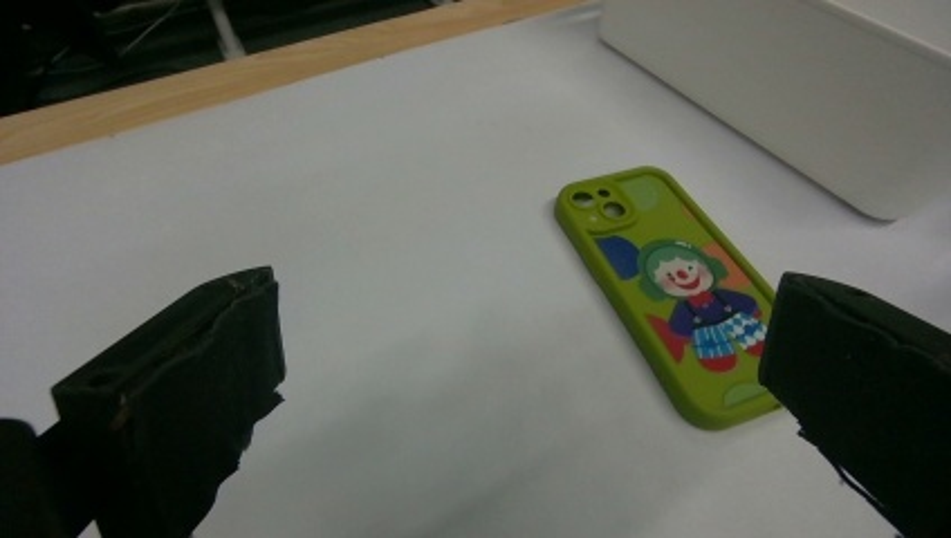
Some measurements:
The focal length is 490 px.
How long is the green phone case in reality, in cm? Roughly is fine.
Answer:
Best guess, 15 cm.
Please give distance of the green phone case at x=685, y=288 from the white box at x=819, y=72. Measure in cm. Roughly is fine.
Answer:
Around 15 cm, point to point.
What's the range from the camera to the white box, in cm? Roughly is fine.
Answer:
Somewhere near 27 cm.
